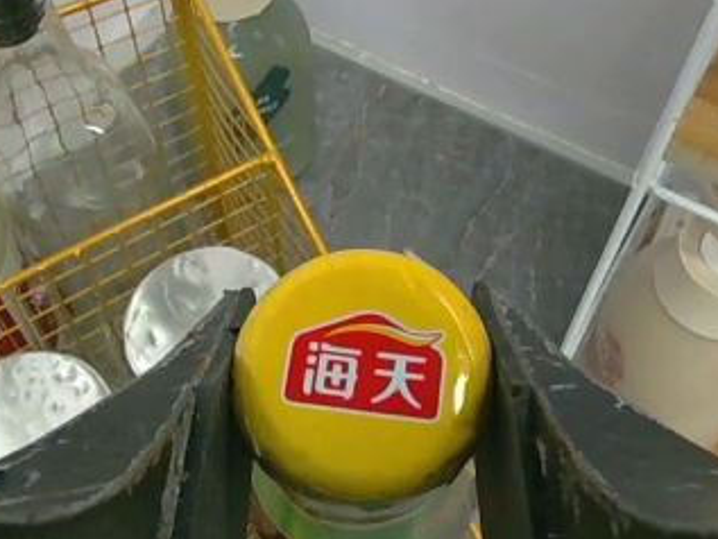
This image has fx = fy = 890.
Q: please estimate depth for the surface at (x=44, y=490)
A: ~7.3 cm.
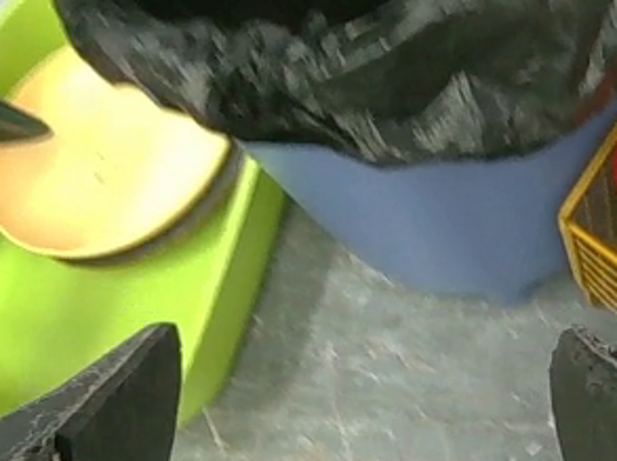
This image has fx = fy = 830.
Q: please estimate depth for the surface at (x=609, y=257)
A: ~34.9 cm.
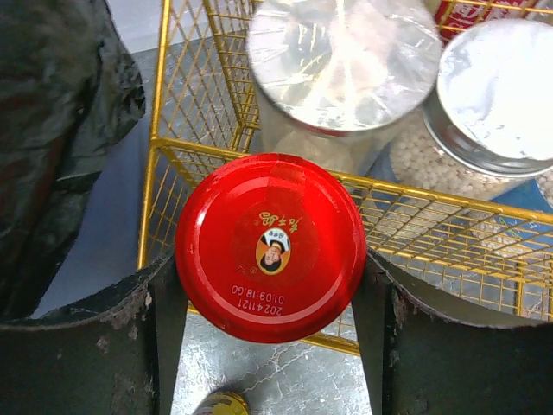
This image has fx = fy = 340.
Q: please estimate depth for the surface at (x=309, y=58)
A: ~11.5 cm.
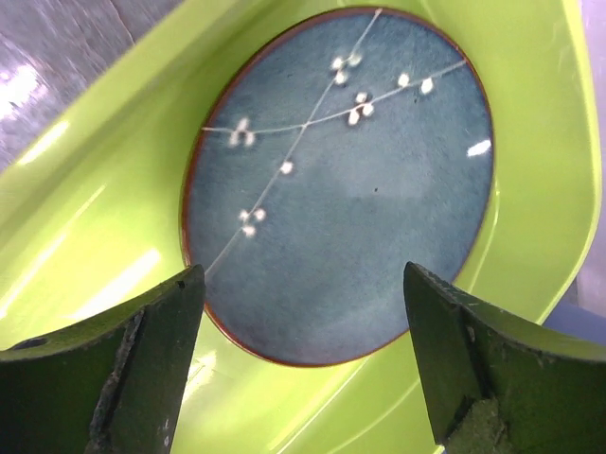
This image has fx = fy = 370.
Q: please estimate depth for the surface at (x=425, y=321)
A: ~12.1 cm.
